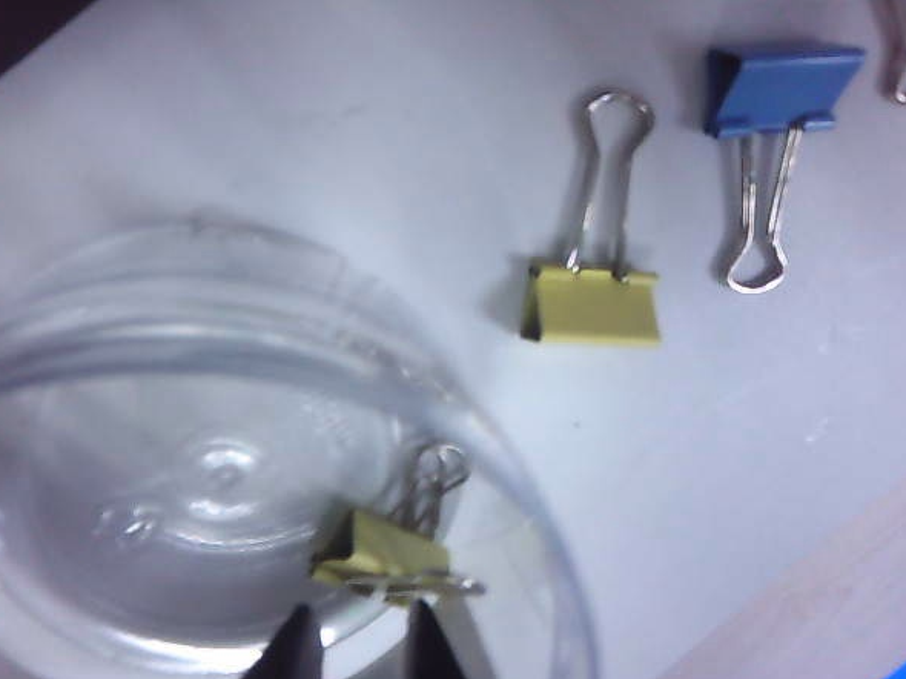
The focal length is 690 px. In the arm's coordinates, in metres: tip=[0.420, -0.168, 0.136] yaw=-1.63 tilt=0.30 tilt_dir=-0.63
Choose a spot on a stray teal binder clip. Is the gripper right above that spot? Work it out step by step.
Stray teal binder clip: pixel (765, 88)
Where the gripper would land: (350, 463)
Gap right in the picture ≈ 0.076 m
Gap up in the picture ≈ 0.075 m
Picture right, in the arm's axes = (cos(yaw), sin(yaw)) = (cos(-1.63), sin(-1.63)) = (-0.059, -0.998)
Picture up, in the arm's axes = (-sin(yaw), cos(yaw)) = (0.998, -0.059)
Move = gap right × picture right + gap up × picture up = 0.076 × (-0.059, -0.998) + 0.075 × (0.998, -0.059) = (0.070, -0.080) m
Target = tip + move = (0.420, -0.168) + (0.070, -0.080) = (0.490, -0.248) m
Distance to move = √(0.070² + (-0.080)²) = 0.106 m
Lined up (within 0.02 m)? 0.106 ≥ 0.02, so no
